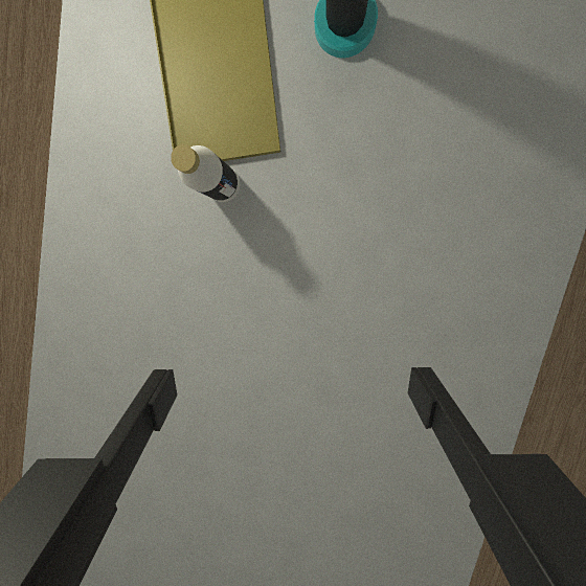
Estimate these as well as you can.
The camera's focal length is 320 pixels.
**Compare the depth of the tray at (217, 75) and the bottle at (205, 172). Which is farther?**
the tray

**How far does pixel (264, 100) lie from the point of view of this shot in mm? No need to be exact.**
496mm

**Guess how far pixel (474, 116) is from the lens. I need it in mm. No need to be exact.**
470mm

